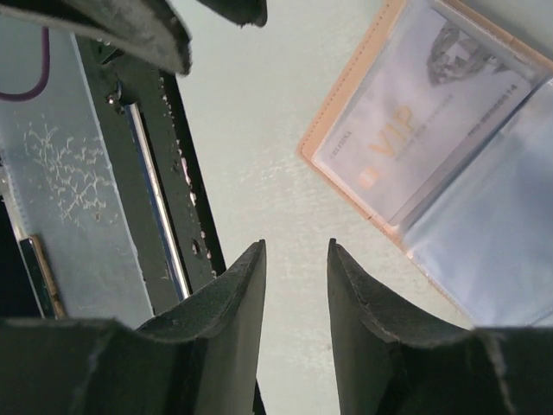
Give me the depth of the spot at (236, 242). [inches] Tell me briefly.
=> 11.3in.
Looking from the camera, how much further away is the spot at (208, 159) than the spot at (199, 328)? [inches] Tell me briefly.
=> Estimated 8.4in.
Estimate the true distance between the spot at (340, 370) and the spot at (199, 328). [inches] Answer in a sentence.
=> I'd say 2.0in.
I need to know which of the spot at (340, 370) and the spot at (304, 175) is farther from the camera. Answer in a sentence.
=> The spot at (304, 175) is more distant.
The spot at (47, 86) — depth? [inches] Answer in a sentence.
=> The spot at (47, 86) sits about 17.5in away.
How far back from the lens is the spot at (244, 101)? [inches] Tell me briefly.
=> Maybe 9.7in.
